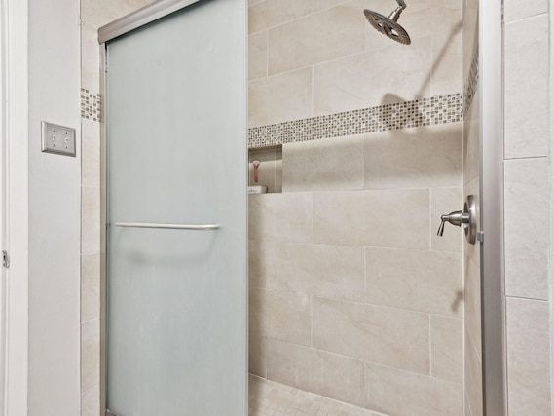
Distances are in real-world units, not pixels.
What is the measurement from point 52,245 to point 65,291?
0.59ft

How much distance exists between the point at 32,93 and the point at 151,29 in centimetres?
45

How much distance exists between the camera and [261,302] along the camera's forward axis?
170cm

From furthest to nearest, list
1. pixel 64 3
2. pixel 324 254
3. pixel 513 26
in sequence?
pixel 324 254, pixel 64 3, pixel 513 26

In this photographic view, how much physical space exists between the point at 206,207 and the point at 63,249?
1.84 feet

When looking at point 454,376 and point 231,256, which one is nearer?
point 231,256

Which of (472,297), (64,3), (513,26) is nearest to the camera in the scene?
(513,26)

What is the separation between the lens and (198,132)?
1.03 meters

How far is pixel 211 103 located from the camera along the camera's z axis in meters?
1.01

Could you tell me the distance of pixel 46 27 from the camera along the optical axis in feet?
3.44

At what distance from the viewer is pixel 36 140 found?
1028 mm

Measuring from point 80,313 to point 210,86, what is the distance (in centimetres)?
97

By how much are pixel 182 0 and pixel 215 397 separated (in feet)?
4.26

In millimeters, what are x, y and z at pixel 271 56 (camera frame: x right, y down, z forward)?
(-32, -827, 1694)

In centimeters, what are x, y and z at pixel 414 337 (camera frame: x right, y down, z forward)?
(58, 54, 131)

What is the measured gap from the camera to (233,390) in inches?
38.9

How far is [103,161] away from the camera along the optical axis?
1.22m

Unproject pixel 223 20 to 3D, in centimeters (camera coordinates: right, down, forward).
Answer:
(-17, -59, 97)

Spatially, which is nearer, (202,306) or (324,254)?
(202,306)

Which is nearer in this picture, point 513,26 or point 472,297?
point 513,26

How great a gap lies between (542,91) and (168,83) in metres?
1.03

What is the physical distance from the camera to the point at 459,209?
122 centimetres

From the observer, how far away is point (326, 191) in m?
1.51
